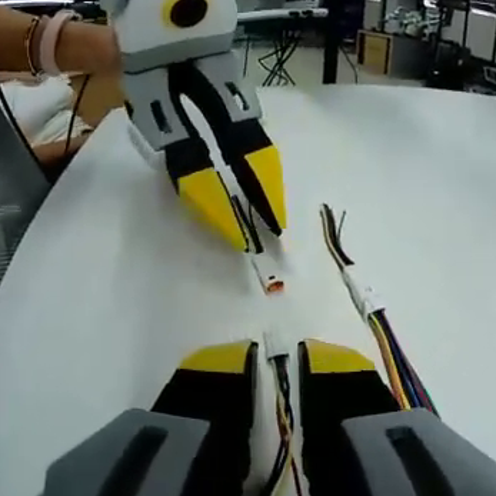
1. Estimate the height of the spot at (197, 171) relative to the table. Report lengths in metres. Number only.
0.061
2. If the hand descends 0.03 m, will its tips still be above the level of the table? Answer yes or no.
no
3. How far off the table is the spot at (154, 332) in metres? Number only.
0.000
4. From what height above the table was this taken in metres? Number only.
0.136
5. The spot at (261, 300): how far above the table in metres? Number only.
0.000
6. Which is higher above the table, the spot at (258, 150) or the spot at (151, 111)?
spot at (151, 111)
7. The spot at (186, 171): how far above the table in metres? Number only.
0.062
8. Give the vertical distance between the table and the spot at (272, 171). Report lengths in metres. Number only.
0.053
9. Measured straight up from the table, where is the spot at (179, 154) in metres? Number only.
0.068
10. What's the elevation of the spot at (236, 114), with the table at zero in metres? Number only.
0.079
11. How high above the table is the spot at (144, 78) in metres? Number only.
0.105
